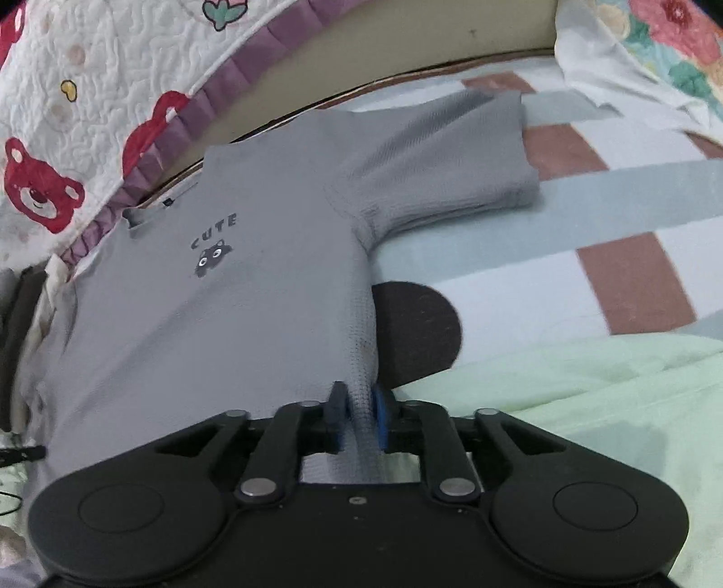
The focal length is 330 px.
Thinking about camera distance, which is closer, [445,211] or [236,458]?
[236,458]

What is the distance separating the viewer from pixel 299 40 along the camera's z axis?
292 mm

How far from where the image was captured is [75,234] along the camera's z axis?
500mm

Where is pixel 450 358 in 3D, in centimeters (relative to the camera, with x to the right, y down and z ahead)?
(5.0, 2.4, 17.4)

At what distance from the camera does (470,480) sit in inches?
2.29

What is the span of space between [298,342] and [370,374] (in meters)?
0.053

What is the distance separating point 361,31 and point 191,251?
12.81 inches

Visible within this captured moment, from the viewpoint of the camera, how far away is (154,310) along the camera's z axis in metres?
0.275

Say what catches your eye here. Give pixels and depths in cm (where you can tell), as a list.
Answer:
- T-shirt (253,317): 21.9 cm
- pale green blanket (588,407): 12.6 cm
- bed sheet (633,281): 14.9 cm
- bear-print quilt (68,113)

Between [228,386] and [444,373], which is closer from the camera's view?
[444,373]

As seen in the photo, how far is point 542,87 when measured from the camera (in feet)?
0.845

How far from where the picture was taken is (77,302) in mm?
419

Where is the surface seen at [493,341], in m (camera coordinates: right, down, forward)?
(0.073, 0.015, 0.170)

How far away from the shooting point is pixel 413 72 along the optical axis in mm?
356

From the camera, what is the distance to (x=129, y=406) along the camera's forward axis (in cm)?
23.3

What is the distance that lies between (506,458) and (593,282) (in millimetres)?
151

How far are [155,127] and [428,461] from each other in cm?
52.9

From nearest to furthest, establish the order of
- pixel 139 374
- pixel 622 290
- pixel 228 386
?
pixel 622 290, pixel 228 386, pixel 139 374
